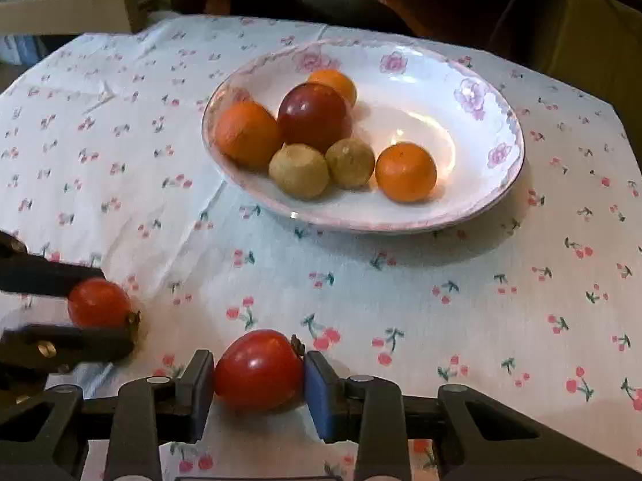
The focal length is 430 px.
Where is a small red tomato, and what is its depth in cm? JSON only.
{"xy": [259, 373], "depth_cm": 13.6}
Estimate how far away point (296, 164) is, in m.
0.201
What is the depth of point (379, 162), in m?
0.208
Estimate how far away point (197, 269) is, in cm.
21.0
